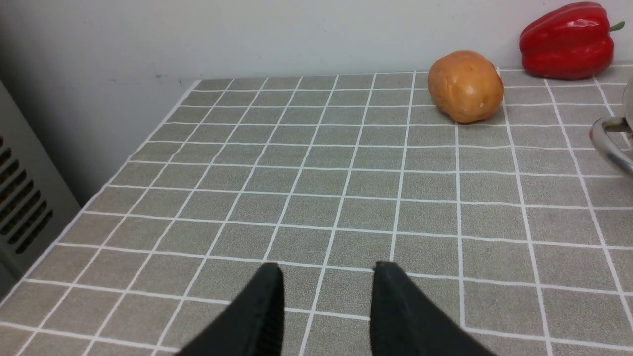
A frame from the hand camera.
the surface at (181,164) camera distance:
0.422 meters.
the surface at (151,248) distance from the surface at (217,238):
0.050 meters.
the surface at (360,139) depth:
0.426 meters.
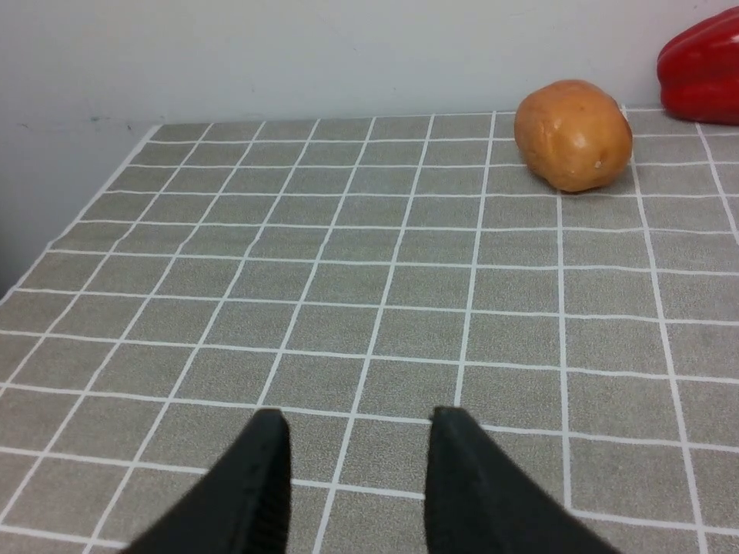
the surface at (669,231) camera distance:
0.394 meters.
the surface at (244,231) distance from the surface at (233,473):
0.348 meters.
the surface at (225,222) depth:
0.439 meters.
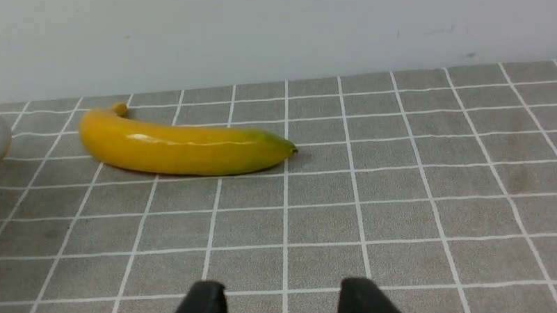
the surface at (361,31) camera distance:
0.533 meters.
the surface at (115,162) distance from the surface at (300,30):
0.193 meters.
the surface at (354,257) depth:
0.362 meters.
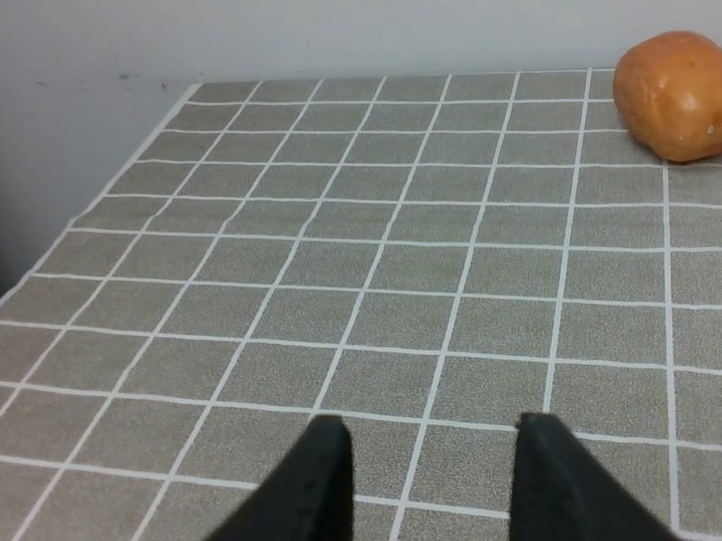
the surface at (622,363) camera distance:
0.315 meters.
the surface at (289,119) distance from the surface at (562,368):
0.269 meters.
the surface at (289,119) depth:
0.515 meters.
